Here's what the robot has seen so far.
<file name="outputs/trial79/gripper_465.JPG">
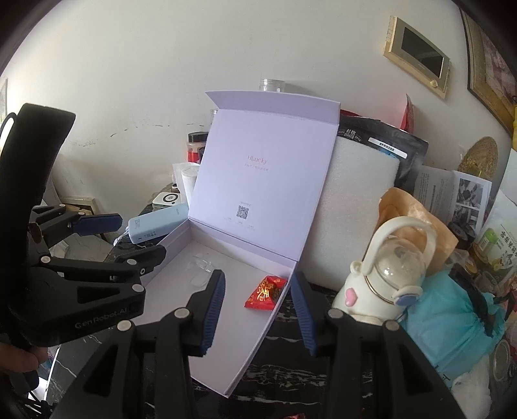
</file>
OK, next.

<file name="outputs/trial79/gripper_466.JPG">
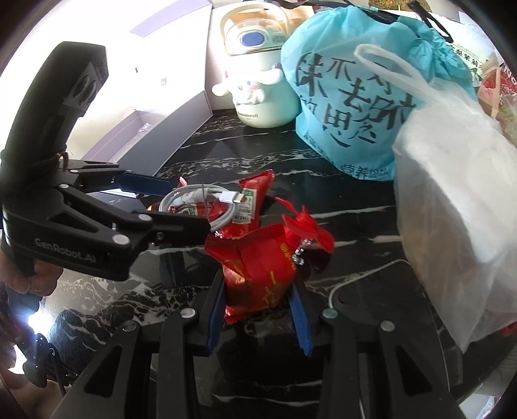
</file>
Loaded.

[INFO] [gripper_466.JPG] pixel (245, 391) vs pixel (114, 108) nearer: pixel (245, 391)
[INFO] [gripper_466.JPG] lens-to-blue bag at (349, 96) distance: 11.0cm
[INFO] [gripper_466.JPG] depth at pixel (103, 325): 13.1cm
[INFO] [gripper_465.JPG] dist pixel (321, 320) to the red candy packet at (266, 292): 21.8cm
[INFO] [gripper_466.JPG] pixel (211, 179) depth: 22.0cm
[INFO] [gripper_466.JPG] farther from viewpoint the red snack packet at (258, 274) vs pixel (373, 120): pixel (373, 120)
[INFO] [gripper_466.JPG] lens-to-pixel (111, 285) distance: 15.8cm
